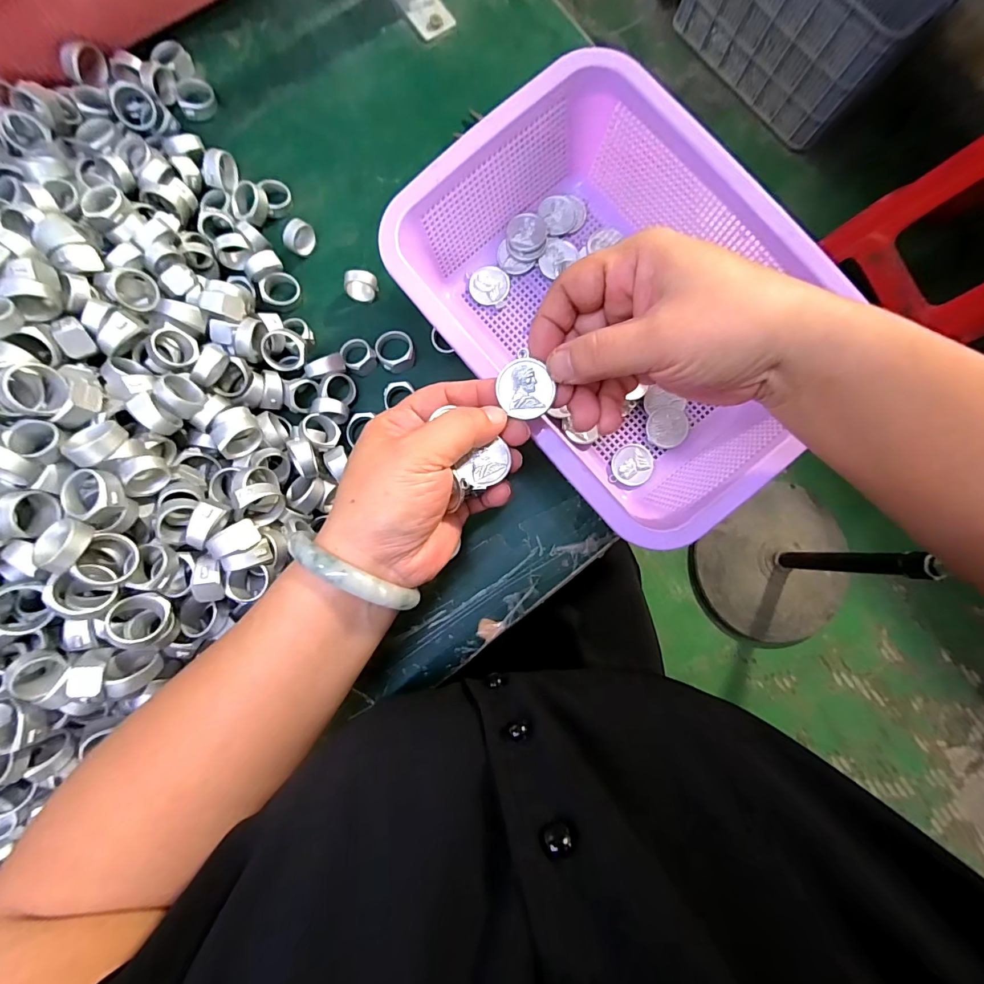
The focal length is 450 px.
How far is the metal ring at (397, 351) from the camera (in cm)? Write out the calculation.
Edge pixels: (394, 330), (394, 373)
True size ≈ 3.1 cm
Apparent size = 373 - 330 = 43 px
Depth = focal length · true size / apparent size = 450 · 3.1 / 43 = 32.4 cm
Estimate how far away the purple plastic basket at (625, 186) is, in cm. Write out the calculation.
Edge pixels: (477, 122), (784, 470)
True size ≈ 30.3 cm
Apparent size = √((784 - 477)² + (470 - 122)²) = 464 px
Depth = focal length · true size / apparent size = 450 · 30.3 / 464 = 29.4 cm
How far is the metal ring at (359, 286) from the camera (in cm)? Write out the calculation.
Edge pixels: (343, 286), (378, 286)
True size ≈ 2.5 cm
Apparent size = 378 - 343 = 35 px
Depth = focal length · true size / apparent size = 450 · 2.5 / 35 = 32.1 cm
